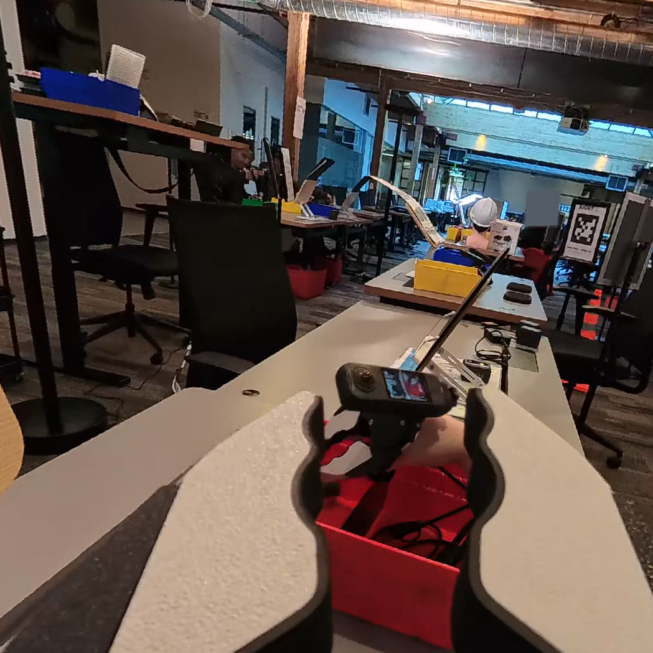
nearer the camera, the spot at pixel x=45, y=547 or the spot at pixel x=648, y=517 - the spot at pixel x=45, y=547
viewer distance to the spot at pixel x=445, y=269 - 2.12 m
sensor-to-spot at pixel x=474, y=617 distance - 0.06 m
true distance the spot at pixel x=248, y=319 to the spot at pixel x=117, y=246 - 1.89 m
depth of the spot at pixel x=117, y=246 - 3.28 m
the spot at pixel x=248, y=319 distance to camera - 1.69 m
the spot at pixel x=49, y=205 camera distance - 2.56 m
